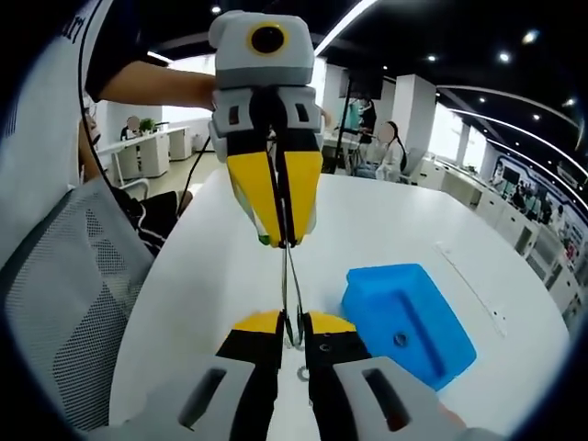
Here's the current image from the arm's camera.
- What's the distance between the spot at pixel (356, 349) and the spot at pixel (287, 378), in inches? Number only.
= 5.0
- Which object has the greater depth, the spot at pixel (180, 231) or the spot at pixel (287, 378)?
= spot at pixel (180, 231)
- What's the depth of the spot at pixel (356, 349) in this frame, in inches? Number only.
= 2.6
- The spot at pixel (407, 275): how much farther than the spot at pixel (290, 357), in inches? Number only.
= 2.8
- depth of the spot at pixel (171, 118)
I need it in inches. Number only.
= 131.5
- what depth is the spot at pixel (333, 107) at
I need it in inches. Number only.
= 141.8
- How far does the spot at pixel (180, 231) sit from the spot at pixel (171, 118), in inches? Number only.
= 187.1
